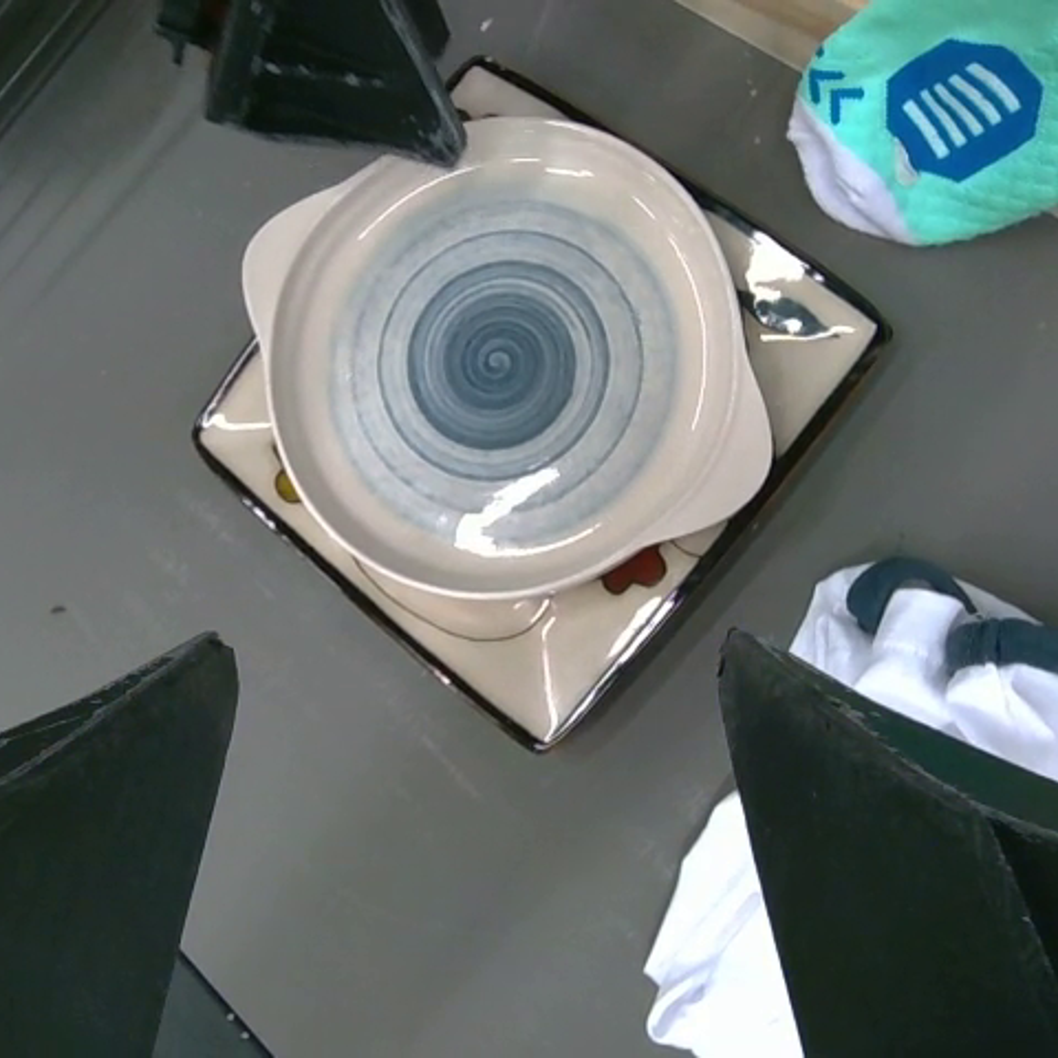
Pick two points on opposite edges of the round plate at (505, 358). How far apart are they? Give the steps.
Physical span ≈ 18.2 cm
Edge pixels: (283, 453), (726, 271)
Apparent span = sqrt((726 - 283)^2 + (453 - 271)^2) = 479 px
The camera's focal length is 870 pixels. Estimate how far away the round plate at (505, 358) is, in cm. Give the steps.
Distance = focal length * physical span / apparent span = 870 * 18.2 / 479 = 33.1 cm
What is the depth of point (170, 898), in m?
0.118
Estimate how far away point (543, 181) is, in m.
0.340
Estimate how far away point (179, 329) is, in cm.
40.5
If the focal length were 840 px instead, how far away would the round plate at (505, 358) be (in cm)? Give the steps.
Distance = focal length * physical span / apparent span = 840 * 18.2 / 479 = 31.9 cm
